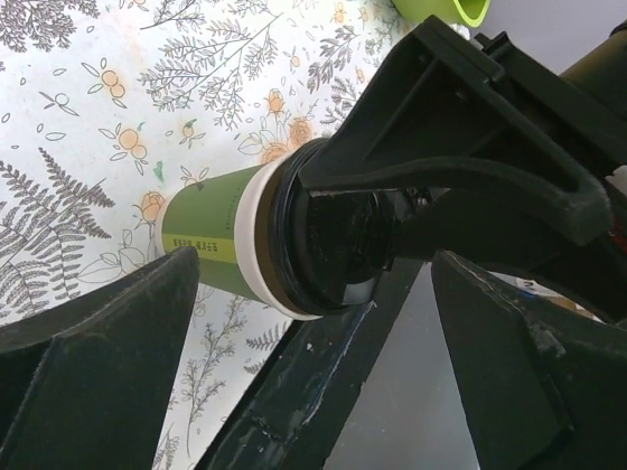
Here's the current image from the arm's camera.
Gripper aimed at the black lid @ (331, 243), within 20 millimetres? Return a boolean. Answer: false
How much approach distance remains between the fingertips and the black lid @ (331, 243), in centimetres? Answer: 3.8 centimetres
